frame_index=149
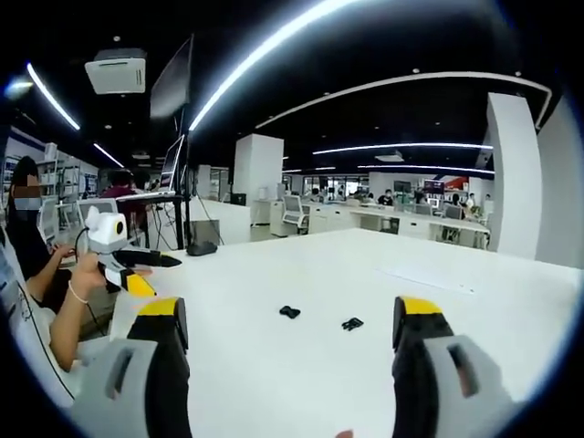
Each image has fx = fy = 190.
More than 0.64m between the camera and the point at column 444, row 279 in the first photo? no
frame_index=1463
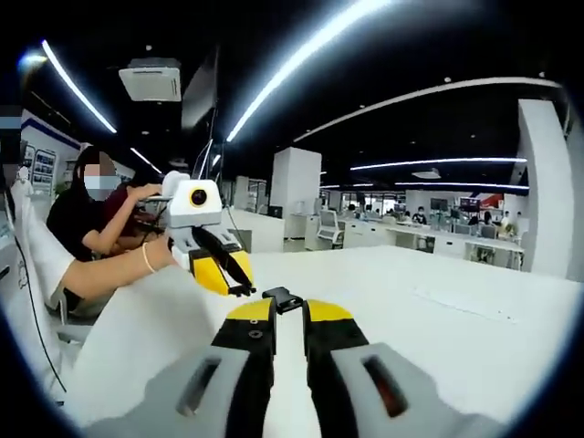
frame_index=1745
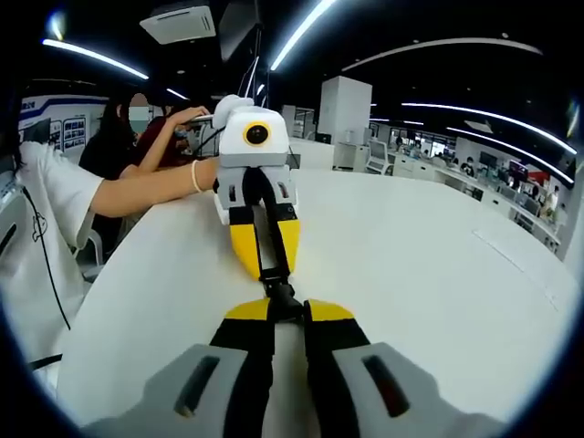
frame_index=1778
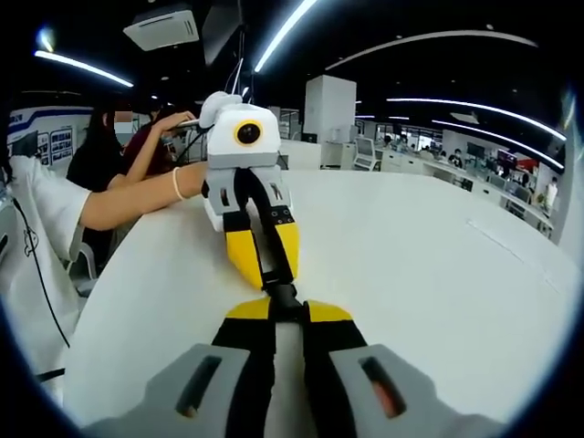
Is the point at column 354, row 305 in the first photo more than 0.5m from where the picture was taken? no
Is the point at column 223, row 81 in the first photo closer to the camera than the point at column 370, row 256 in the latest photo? no
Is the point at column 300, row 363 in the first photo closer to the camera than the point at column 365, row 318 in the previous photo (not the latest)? no
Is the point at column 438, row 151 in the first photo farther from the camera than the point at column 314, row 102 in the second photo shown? yes
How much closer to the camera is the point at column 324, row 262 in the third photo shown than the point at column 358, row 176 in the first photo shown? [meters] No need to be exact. 4.8m
